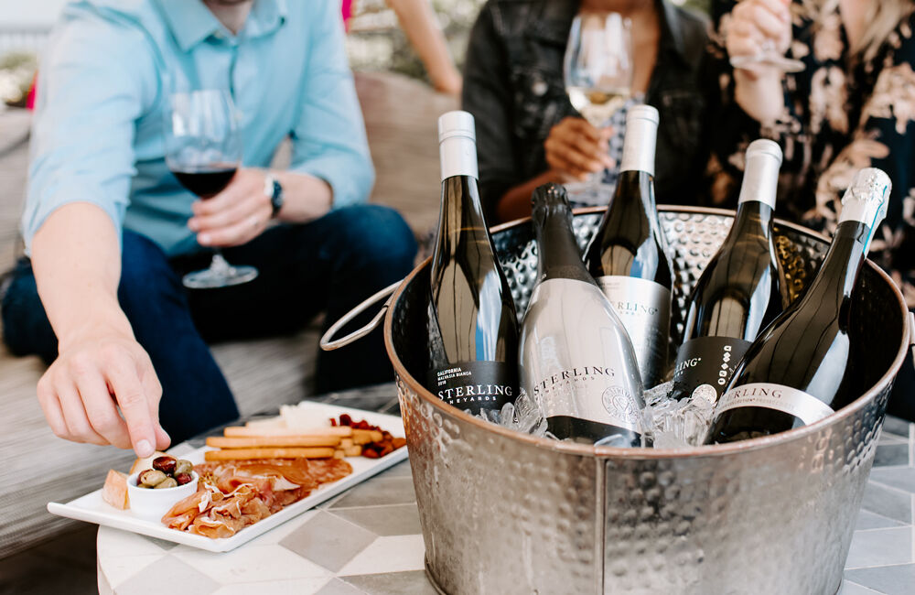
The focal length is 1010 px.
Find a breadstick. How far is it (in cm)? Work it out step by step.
Location: (273, 441)
Edges: (207, 441), (351, 439)
Span in the image = sqrt((351 - 207)^2 + (441 - 439)^2) = 144 px
True span: about 12.4 cm
Distance = focal length * true span / span in the image = 1010 * 12.4 / 144 = 87.0 cm
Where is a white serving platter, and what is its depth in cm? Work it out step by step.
Location: (262, 526)
Edges: (50, 513), (404, 447)
Span in the image = sqrt((404 - 50)^2 + (513 - 447)^2) = 360 px
True span: about 27.8 cm
Distance = focal length * true span / span in the image = 1010 * 27.8 / 360 = 78.0 cm
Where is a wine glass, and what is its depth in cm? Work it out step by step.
Location: (205, 166)
Edges: (196, 91), (220, 286)
Span in the image = sqrt((220 - 196)^2 + (286 - 91)^2) = 196 px
True span: about 23.3 cm
Distance = focal length * true span / span in the image = 1010 * 23.3 / 196 = 120.1 cm
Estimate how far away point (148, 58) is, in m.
1.244
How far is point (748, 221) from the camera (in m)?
0.815
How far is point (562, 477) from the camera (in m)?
0.574
